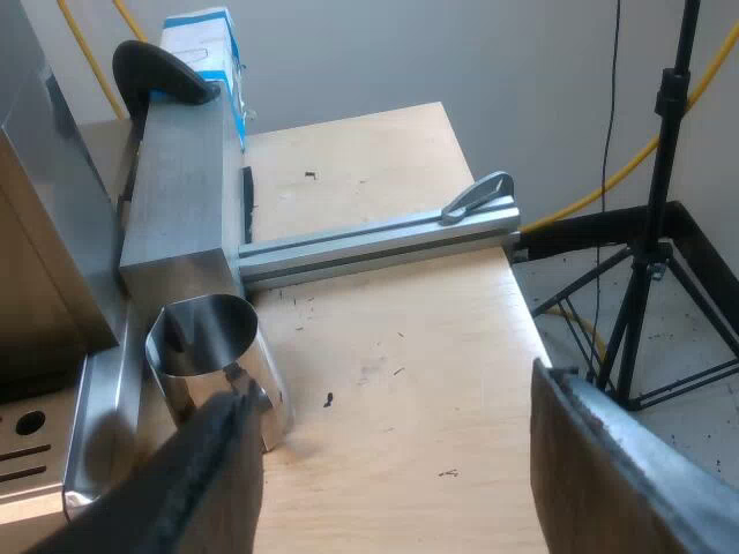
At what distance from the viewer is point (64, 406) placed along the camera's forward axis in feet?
1.50

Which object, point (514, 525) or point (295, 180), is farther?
point (295, 180)

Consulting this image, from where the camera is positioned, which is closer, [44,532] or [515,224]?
[44,532]

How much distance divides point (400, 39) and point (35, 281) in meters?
0.96

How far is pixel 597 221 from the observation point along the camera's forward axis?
1.64m

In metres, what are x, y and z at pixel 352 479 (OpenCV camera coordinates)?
(-0.018, 0.123, 0.458)

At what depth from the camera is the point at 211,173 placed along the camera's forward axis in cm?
61.3

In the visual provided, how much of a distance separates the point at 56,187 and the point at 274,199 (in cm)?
27.5

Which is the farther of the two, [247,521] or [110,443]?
[110,443]

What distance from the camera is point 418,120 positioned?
0.79m

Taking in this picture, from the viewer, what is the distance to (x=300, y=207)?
695 millimetres

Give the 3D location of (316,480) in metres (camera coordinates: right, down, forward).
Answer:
(-0.041, 0.125, 0.461)

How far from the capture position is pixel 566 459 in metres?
0.11

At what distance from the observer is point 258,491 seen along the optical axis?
0.399 feet

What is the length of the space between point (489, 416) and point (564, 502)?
37.8 cm

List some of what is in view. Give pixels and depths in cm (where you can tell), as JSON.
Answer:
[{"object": "blue-white carton", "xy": [202, 40], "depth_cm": 88.6}, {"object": "aluminium rail", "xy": [370, 242], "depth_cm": 58.8}, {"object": "steel jug", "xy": [209, 346], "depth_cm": 48.7}, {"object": "tall metal block", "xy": [173, 185], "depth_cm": 60.5}, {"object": "black tripod", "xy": [647, 230]}]

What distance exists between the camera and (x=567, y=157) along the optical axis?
1.48 m

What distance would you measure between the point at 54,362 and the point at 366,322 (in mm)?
226
